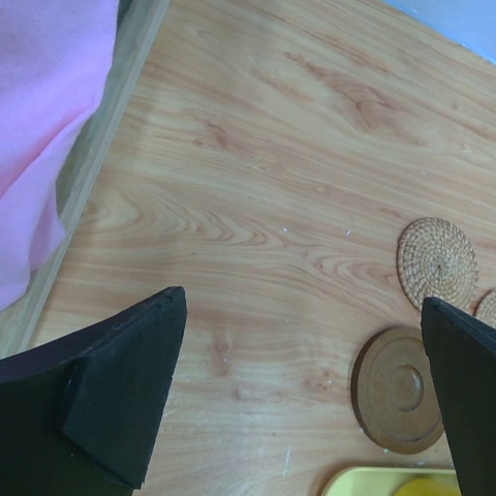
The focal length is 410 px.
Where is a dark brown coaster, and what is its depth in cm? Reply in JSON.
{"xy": [393, 392], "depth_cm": 35.8}
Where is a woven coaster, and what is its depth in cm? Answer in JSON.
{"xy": [436, 260], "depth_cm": 41.4}
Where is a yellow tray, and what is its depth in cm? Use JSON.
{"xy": [358, 481], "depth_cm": 32.7}
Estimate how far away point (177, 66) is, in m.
0.340
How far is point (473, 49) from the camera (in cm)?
52.2
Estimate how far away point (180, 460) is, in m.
0.279
